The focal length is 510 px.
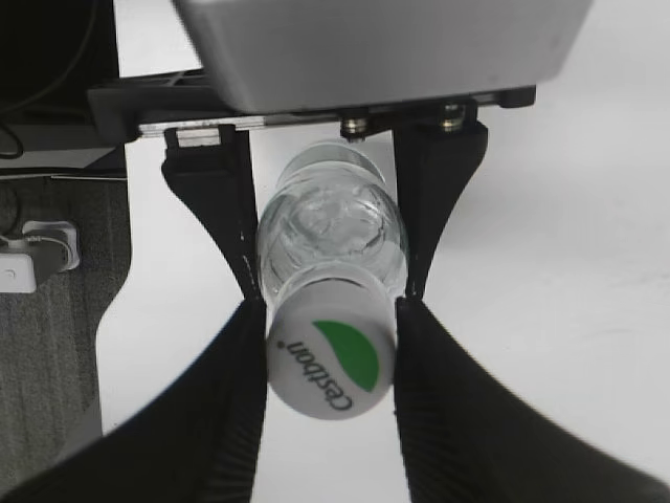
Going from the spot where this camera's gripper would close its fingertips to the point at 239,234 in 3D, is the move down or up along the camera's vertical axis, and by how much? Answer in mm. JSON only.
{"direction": "up", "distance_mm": 25}

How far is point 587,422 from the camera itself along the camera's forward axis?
32.9 centimetres

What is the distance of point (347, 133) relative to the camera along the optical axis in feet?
0.503

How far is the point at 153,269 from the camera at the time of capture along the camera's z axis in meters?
0.294

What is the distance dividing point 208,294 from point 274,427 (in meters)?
0.098

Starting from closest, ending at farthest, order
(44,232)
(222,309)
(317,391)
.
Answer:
(317,391), (222,309), (44,232)

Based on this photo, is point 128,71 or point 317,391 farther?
point 128,71

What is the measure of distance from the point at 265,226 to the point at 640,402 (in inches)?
11.23

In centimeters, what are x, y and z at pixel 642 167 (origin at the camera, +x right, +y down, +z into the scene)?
(16.6, -3.5, 28.2)

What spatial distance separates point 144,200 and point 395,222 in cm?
16.7

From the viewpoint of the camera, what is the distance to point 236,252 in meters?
0.173

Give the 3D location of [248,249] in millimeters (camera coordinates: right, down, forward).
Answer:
(-30, 6, 174)

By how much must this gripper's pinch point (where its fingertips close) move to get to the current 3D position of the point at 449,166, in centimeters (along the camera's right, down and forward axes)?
(3.6, -4.6, 4.0)

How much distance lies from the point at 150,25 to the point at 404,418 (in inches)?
9.14

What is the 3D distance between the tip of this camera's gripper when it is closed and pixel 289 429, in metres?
0.231

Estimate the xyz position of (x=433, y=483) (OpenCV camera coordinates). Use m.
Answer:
(0.015, 0.039, 0.081)

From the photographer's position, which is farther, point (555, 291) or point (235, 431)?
point (555, 291)

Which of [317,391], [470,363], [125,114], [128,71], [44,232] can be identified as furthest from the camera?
[44,232]

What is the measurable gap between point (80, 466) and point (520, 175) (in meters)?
0.263

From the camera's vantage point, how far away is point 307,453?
1.093 feet

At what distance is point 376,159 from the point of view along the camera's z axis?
0.278 metres

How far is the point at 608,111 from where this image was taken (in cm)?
27.4

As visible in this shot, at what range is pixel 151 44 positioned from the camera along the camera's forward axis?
26.0 cm

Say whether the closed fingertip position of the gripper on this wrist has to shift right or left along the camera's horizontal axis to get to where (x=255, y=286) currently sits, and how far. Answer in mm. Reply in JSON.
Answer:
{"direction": "left", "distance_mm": 28}

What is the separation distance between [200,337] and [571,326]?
0.222 m

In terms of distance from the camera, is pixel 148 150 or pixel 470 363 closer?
pixel 470 363

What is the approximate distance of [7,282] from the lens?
1.144 m
